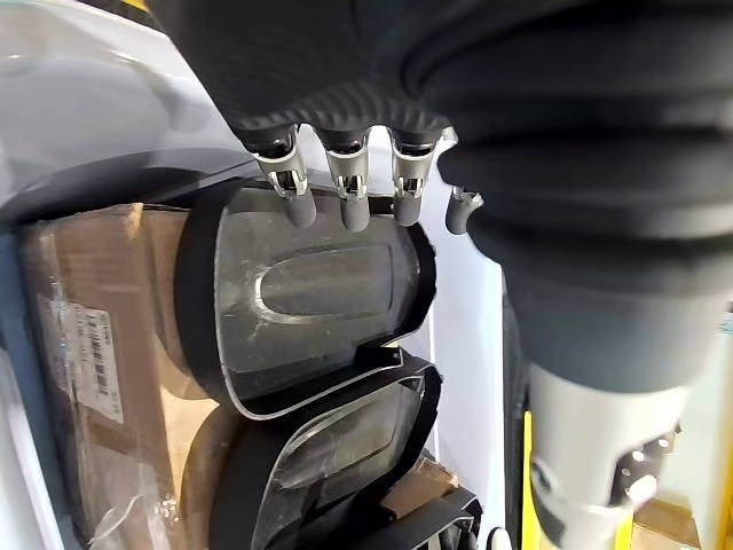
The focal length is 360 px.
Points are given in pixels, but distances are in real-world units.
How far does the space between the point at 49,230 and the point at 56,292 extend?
0.146 feet

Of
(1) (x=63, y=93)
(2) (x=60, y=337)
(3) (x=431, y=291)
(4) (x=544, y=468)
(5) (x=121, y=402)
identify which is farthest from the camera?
(3) (x=431, y=291)

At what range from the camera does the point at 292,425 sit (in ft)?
0.745

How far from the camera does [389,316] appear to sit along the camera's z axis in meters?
0.397

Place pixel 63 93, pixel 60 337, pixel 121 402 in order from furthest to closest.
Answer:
pixel 60 337 → pixel 121 402 → pixel 63 93

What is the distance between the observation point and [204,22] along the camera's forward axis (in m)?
0.064

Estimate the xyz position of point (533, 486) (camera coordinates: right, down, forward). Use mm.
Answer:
(34, 41, 76)

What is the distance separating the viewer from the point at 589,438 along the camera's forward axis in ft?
0.205

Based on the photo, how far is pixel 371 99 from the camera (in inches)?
3.04

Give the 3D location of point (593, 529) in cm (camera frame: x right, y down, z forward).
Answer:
(4.3, 4.6, 6.9)

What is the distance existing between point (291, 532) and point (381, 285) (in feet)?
0.766

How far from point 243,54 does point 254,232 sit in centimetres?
18.5

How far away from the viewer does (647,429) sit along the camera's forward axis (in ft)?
0.192

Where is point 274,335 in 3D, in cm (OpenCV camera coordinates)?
(-7.3, 3.0, 26.4)

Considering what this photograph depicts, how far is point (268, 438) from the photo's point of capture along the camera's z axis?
222 mm

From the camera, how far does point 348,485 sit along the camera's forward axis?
13.57 inches

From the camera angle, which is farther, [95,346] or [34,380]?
[34,380]

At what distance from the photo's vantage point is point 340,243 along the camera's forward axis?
1.066ft

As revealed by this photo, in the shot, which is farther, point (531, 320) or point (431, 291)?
point (431, 291)

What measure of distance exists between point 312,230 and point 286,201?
0.440 ft

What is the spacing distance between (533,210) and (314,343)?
0.257 m

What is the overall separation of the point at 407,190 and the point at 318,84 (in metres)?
0.092

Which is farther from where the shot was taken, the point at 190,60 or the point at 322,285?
the point at 322,285
